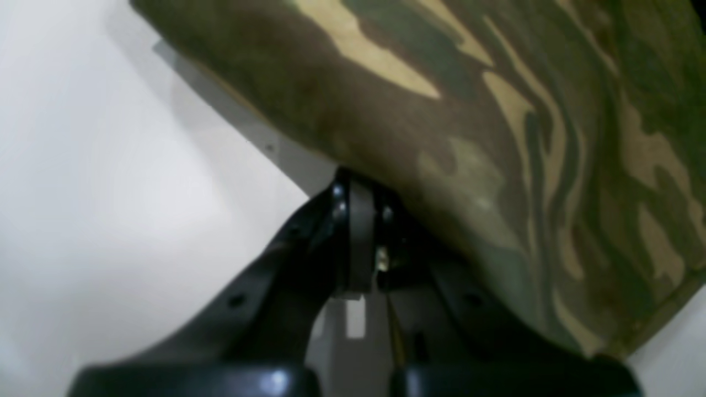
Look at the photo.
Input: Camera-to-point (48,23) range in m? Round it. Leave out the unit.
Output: 0.11
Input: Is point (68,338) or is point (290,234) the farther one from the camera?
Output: point (68,338)
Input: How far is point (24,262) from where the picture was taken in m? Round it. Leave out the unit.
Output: 0.11
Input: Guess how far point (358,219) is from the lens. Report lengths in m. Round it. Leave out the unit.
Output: 0.09
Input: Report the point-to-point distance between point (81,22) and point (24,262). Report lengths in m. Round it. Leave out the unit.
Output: 0.09
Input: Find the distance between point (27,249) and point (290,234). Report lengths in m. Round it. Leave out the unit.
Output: 0.10
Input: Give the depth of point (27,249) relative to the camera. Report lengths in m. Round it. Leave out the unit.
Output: 0.11
